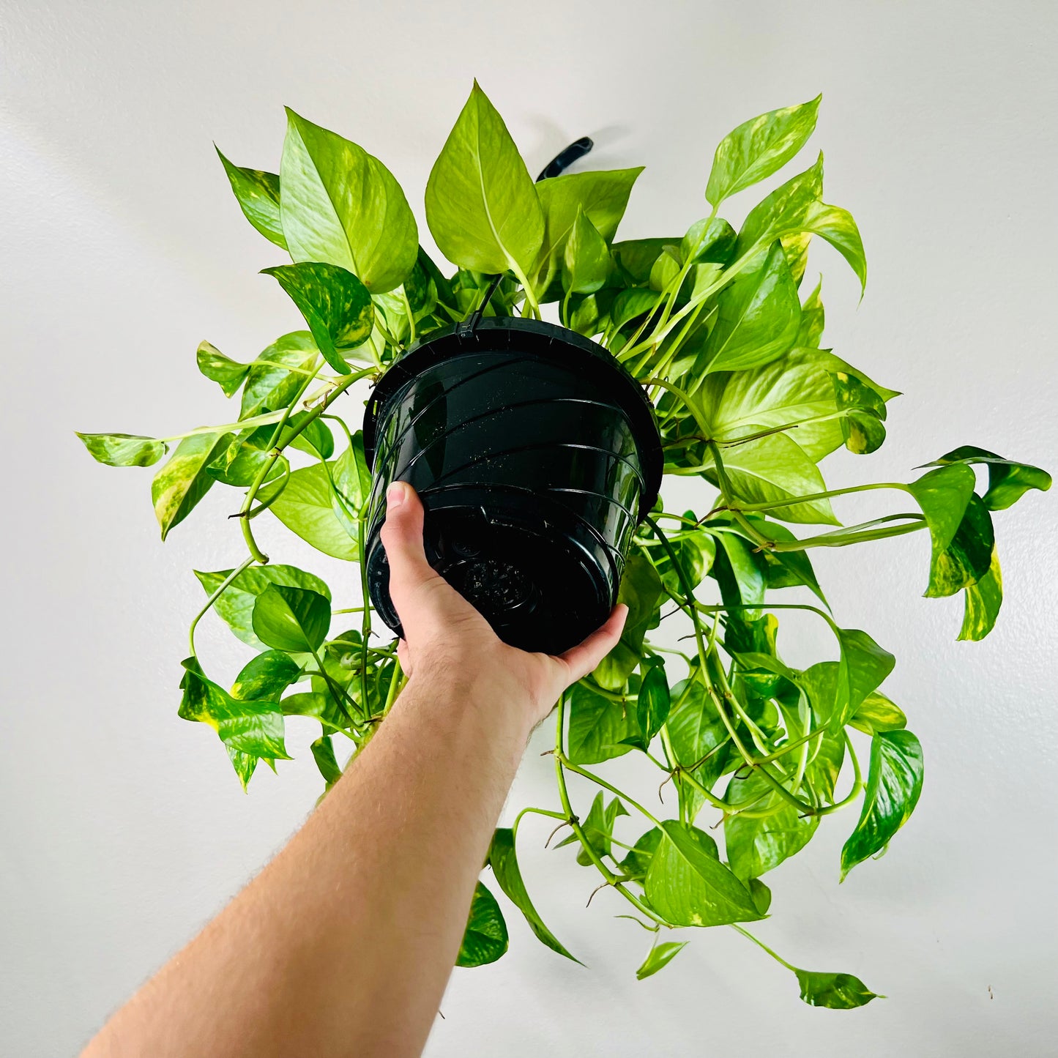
Prompt: closer to camera: the hanging basket located at [516, 472] or the golden pothos plant located at [678, 565]?
Response: the hanging basket

Prompt: Could you tell me how long the pothos leaf located at [484, 196] is in the real world in cm?
Response: ~11.3 cm

Prompt: Please work out how wide the pothos leaf located at [484, 196] is. (in cm)
Response: ~6.4 cm

Prompt: Could a parallel gripper set to 110 cm close around the golden pothos plant located at [678, 565]? Answer yes or no.
Response: yes

Prompt: Calculate the distance from the golden pothos plant located at [678, 565] to the pothos leaf located at [484, 196]. (in cm)
Response: ~26.8 cm

Prompt: How wide should I open the fingers to get around the hanging basket located at [516, 472] in cm?
Response: ~19.2 cm

